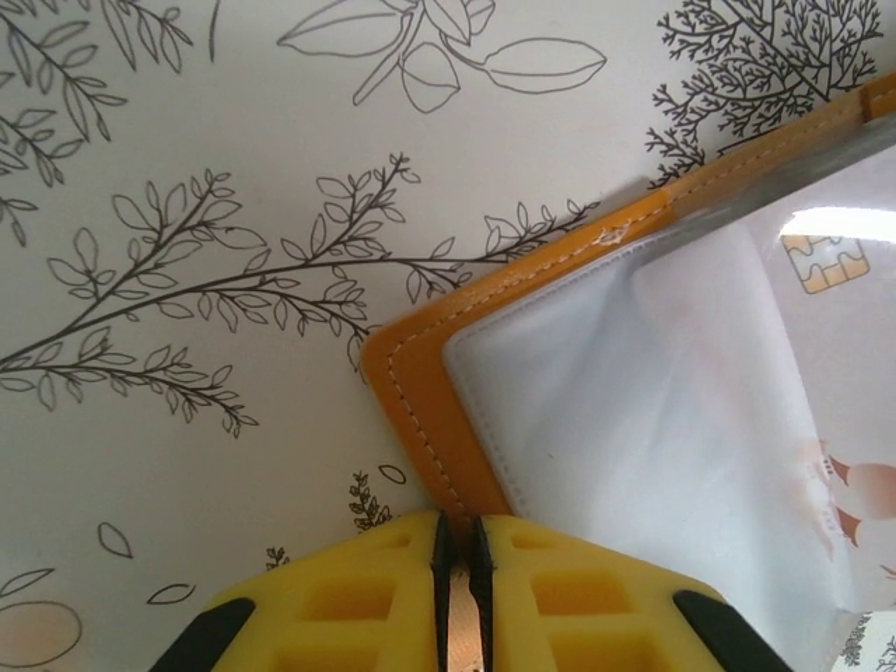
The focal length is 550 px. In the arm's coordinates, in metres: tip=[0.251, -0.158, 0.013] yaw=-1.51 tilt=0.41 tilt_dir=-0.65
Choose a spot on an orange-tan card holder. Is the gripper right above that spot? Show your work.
Orange-tan card holder: pixel (420, 406)
Where the gripper would land: (462, 534)
Gap right in the image ≈ -0.007 m
Gap up in the image ≈ 0.023 m
Image right, in the arm's axes = (cos(yaw), sin(yaw)) = (cos(-1.51), sin(-1.51)) = (0.061, -0.998)
Image up, in the arm's axes = (-sin(yaw), cos(yaw)) = (0.998, 0.061)
Move = gap right × image right + gap up × image up = -0.007 × (0.061, -0.998) + 0.023 × (0.998, 0.061) = (0.023, 0.008) m
Goal = tip + move = (0.251, -0.158) + (0.023, 0.008) = (0.274, -0.150) m
Length of the move = √(0.023² + 0.008²) = 0.024 m
Lined up (within 0.02 m)? 0.024 ≥ 0.02, so no
